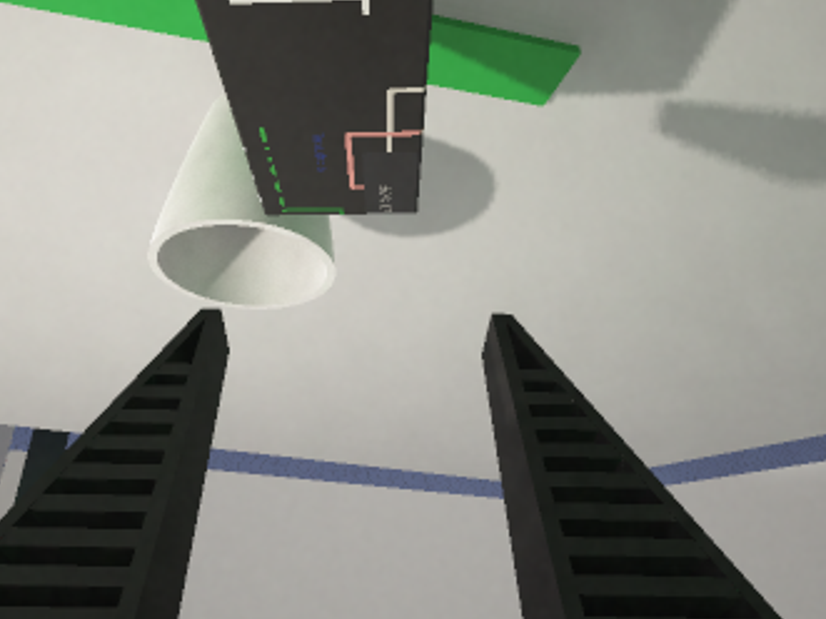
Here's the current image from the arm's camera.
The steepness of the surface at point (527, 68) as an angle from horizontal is 0 deg.
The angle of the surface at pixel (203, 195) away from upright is 8 deg.
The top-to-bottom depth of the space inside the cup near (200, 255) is 6.4 cm.
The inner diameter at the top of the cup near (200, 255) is 6.3 cm.
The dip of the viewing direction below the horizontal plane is 25 deg.
